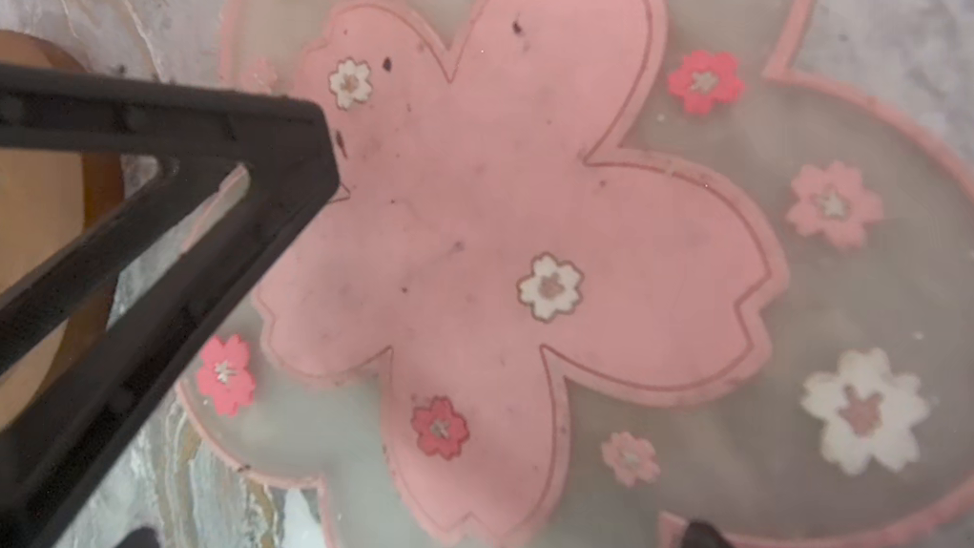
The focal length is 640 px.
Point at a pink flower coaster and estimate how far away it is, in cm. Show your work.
Pixel: (535, 231)
Endpoints: (212, 443), (844, 87)
Size in the image = √((844 − 212)² + (443 − 87)²) = 725 px
Real size ≈ 13.8 cm
Depth = focal length × real size / size in the image = 640 × 13.8 / 725 = 12.2 cm
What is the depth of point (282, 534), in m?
0.136
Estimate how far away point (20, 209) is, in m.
0.183
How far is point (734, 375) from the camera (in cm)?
9.6
